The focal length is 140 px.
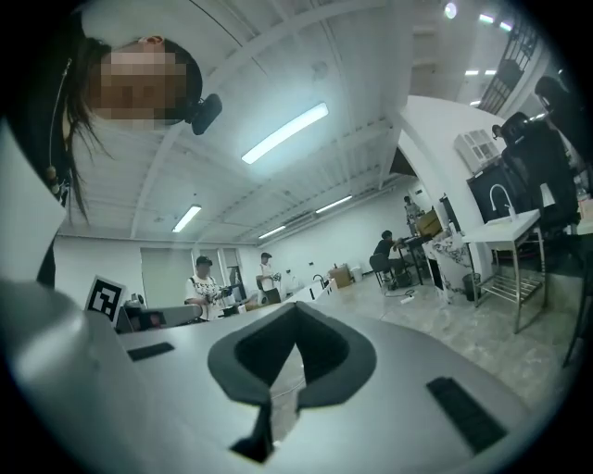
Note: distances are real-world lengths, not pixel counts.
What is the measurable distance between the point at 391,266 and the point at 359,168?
2439mm

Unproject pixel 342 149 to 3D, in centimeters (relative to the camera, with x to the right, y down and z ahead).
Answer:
(77.3, -145.5, 205.3)

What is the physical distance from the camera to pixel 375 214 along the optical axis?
4184 mm

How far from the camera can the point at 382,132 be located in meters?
1.796

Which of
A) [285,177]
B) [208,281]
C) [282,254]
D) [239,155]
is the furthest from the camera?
[282,254]

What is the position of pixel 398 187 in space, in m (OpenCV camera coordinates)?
(3.419, -1.643, 3.912)

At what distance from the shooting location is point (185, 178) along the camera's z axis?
177.2 centimetres

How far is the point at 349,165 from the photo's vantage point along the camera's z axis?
9.502ft

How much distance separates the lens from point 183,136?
1.179 metres

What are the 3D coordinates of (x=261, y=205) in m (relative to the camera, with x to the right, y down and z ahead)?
(-0.876, -0.796, 3.509)

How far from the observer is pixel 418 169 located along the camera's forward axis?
6.163 feet

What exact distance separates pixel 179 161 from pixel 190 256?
313.8 centimetres

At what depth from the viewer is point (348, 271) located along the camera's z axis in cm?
432.1

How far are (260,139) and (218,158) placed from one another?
0.675 m

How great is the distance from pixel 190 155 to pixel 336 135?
2.166 m

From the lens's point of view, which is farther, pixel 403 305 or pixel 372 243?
pixel 372 243

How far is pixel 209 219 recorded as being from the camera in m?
3.209

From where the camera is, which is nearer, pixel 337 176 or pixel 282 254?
pixel 337 176

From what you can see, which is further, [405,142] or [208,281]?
[405,142]

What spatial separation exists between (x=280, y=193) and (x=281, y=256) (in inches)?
107.53

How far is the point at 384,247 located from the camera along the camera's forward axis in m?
2.772

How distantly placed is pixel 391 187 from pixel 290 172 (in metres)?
3.502

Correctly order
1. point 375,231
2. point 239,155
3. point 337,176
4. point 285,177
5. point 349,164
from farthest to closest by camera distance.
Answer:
point 375,231
point 337,176
point 349,164
point 285,177
point 239,155
